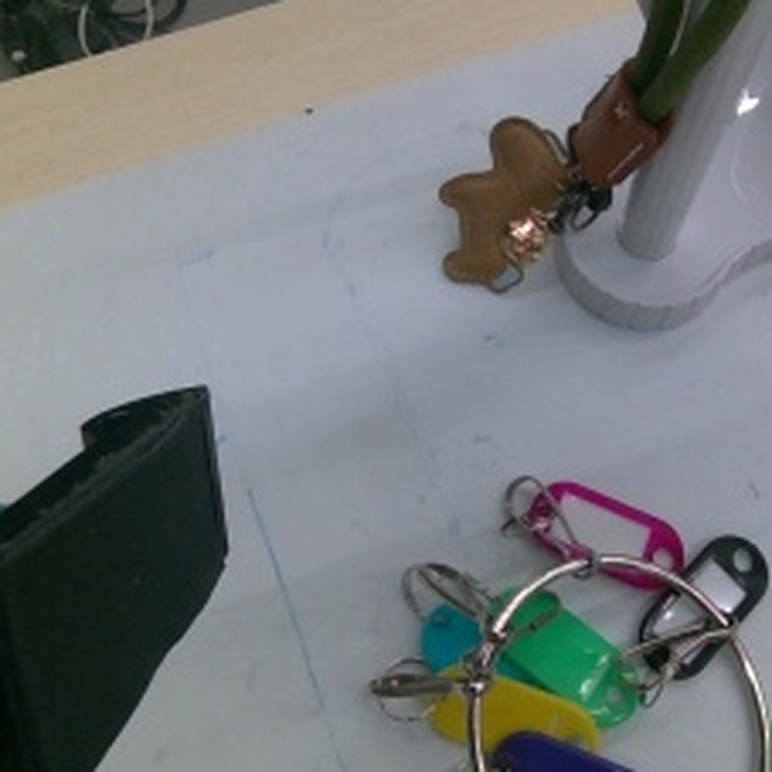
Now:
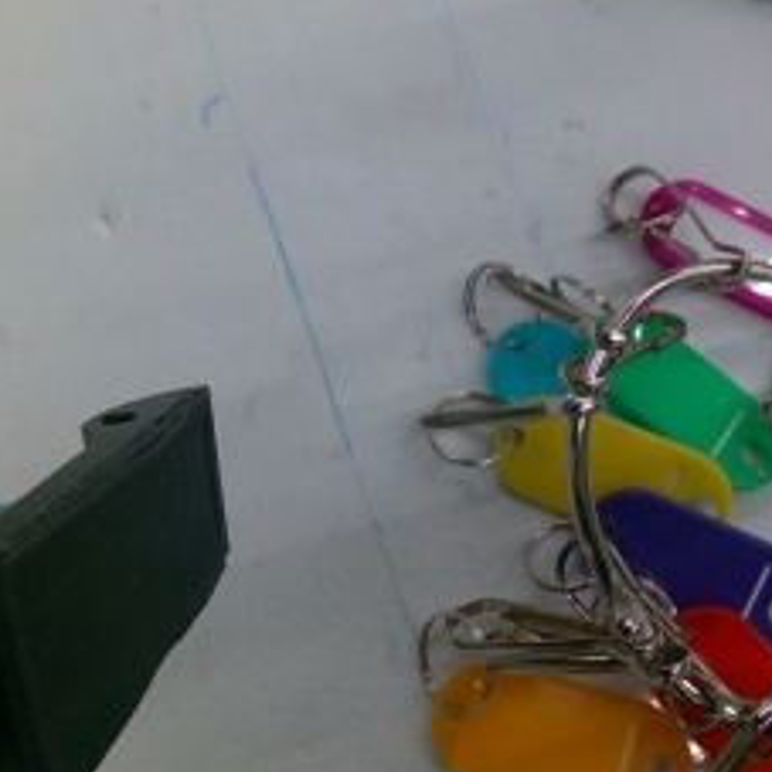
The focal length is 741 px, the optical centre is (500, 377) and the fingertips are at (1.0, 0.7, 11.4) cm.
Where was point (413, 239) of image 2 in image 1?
[366, 539]
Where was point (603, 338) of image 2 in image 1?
[491, 634]
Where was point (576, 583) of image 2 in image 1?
out of view
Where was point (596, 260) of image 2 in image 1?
[499, 545]
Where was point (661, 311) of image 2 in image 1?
[540, 592]
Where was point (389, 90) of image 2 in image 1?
[347, 421]
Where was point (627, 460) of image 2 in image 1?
[518, 710]
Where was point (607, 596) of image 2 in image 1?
out of view
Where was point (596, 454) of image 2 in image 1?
[489, 716]
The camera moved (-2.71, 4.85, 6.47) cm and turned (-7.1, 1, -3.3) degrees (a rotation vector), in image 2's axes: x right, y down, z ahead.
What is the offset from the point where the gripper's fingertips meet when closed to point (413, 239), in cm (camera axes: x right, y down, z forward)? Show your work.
Same point in image 1: (366, 539)
Lens distortion: small
Without the rotation = (366, 539) rotated by (7.1, -1, 3.3) degrees = (349, 437)
Shift in y = 437 − 239 = 198 px
Pixels from centre = 437 − 377 = 60 px
Depth = (focal length × move down − pixels from centre × move ahead) ÷ shift = (741 × 4.85 − 60 × 6.47) ÷ 198 = (3593.85 − 388.2) ÷ 198 = 3205.65 ÷ 198 = 16.2 cm
Right of the camera = (x − centre x) × depth ÷ focal length = (413 − 500) × 16.2 ÷ 741 = -1.9 cm
Down from the camera = (y − centre y) × depth ÷ focal length = (239 − 377) × 16.2 ÷ 741 = -3.0 cm
Offset = (right, down, depth) − fingertips = (-1.9, -3.0, 16.2) − (1.0, 0.7, 11.4) = (-2.9, -3.7, 4.8) cm
Is that point where the fingertips would close? no
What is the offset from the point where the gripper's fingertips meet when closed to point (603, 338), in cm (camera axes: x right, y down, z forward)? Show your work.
Same point in image 1: (491, 634)
Lens distortion: small
Without the rotation = (491, 634) rotated by (7.1, -1, 3.3) degrees = (467, 534)
Shift in y = 534 − 338 = 196 px
Pixels from centre = 534 − 377 = 157 px
Depth = (focal length × move down − pixels from centre × move ahead) ÷ shift = (741 × 4.85 − 157 × 6.47) ÷ 196 = (3593.85 − 1015.79) ÷ 196 = 2578.06 ÷ 196 = 13.2 cm
Right of the camera = (x − centre x) × depth ÷ focal length = (603 − 500) × 13.2 ÷ 741 = 1.8 cm
Down from the camera = (y − centre y) × depth ÷ focal length = (338 − 377) × 13.2 ÷ 741 = -0.7 cm
Offset = (right, down, depth) − fingertips = (1.8, -0.7, 13.2) − (1.0, 0.7, 11.4) = (0.8, -1.4, 1.8) cm
Is that point where the fingertips would close? no
